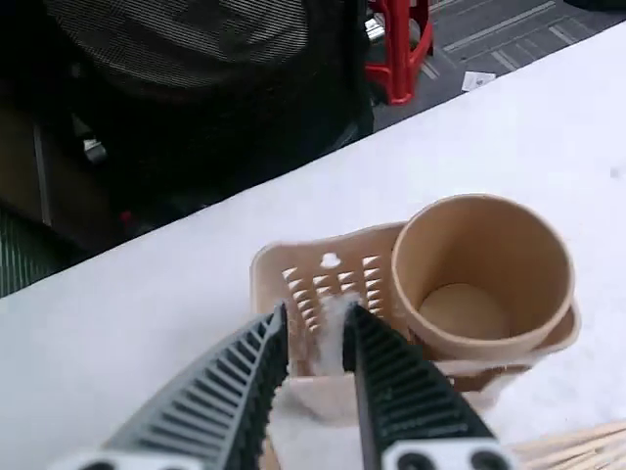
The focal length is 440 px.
the point at 284,234-to-point at 32,153 depth gap (cm) = 72
shallower of the point at 18,125 and the point at 583,332 = point at 583,332
point-to-point distance the point at 171,447–the point at 32,153 (cm) = 129
the point at 565,363 / the point at 18,125 distance (cm) = 128
the point at 156,296 to the point at 284,234 straight line (cm) = 13
deeper of the point at 171,447 and the point at 156,296 = point at 156,296
the point at 565,363 depth from viewpoint (cm) = 33
